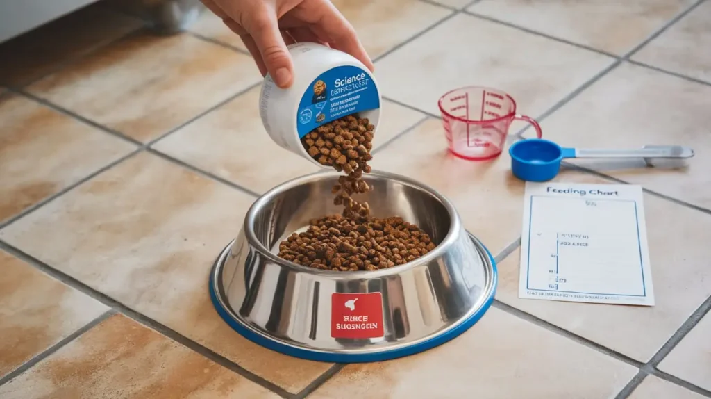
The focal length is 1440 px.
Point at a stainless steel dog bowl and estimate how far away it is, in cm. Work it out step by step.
Location: (353, 295)
Opposite edges: (210, 282), (496, 278)
Apparent span = sqrt((496 - 210)^2 + (282 - 278)^2) = 286 px
Actual span ≈ 24.6 cm
Distance from the camera = focal length * actual span / apparent span = 1440 * 24.6 / 286 = 123.9 cm
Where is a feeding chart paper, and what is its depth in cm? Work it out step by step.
Location: (585, 245)
Opposite edges: (524, 219), (650, 272)
Apparent span = sqrt((650 - 524)^2 + (272 - 219)^2) = 137 px
Actual span ≈ 12.9 cm
Distance from the camera = focal length * actual span / apparent span = 1440 * 12.9 / 137 = 135.6 cm
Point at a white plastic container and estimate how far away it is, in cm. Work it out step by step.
Location: (318, 94)
Opposite edges: (262, 123), (369, 70)
Apparent span = sqrt((369 - 262)^2 + (123 - 70)^2) = 119 px
Actual span ≈ 10.2 cm
Distance from the camera = focal length * actual span / apparent span = 1440 * 10.2 / 119 = 123.4 cm
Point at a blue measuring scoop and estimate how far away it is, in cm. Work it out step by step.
Location: (553, 154)
Opposite edges: (511, 160), (693, 150)
Apparent span = sqrt((693 - 511)^2 + (160 - 150)^2) = 182 px
Actual span ≈ 18.5 cm
Distance from the camera = focal length * actual span / apparent span = 1440 * 18.5 / 182 = 146.4 cm
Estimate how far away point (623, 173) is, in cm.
145.9
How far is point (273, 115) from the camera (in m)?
1.242
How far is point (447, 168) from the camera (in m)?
1.480
